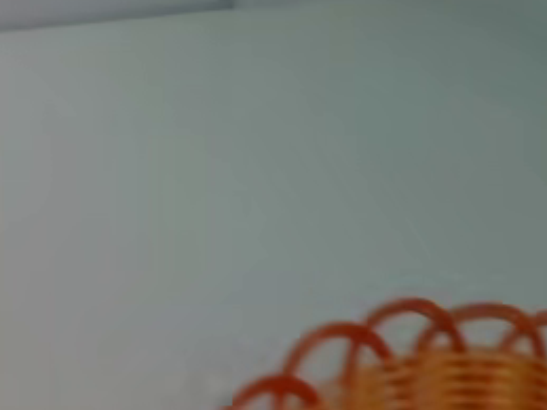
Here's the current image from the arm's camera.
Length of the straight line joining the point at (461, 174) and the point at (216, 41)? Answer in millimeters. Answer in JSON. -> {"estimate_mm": 133}
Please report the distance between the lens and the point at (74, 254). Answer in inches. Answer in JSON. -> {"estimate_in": 15.4}
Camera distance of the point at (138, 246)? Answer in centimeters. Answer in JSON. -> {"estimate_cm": 40.6}
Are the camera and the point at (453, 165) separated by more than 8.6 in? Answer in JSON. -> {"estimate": true}
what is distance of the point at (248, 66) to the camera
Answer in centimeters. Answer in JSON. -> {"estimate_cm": 55.7}
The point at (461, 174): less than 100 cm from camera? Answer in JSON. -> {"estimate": true}
